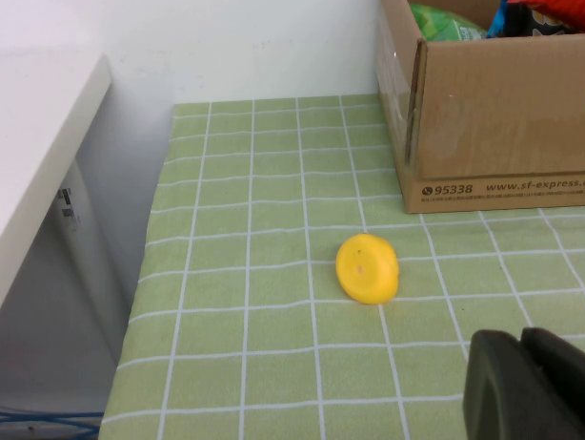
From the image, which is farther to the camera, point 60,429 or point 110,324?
point 60,429

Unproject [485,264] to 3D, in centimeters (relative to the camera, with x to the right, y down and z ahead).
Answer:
(13.3, 3.1, 40.1)

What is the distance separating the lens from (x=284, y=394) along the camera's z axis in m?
0.33

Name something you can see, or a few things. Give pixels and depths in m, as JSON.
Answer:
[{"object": "white shelf", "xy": [32, 134], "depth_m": 0.453}, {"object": "yellow duck", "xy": [368, 267], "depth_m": 0.368}]

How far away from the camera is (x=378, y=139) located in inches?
20.81

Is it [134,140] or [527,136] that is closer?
[527,136]

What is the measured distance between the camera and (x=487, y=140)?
399 millimetres

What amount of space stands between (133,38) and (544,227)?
39.9 centimetres

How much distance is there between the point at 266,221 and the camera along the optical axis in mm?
448

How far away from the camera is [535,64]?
0.36 meters

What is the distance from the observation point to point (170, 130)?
61.3cm

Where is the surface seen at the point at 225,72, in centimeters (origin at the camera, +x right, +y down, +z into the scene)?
(-6.7, -14.6, 57.2)

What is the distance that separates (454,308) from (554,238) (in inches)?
4.19

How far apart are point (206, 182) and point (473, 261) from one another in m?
0.23

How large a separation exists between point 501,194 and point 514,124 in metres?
0.06

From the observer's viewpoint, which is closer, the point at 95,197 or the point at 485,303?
the point at 485,303

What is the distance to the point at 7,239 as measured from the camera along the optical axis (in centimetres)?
36.9

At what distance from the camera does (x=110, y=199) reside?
66.7cm
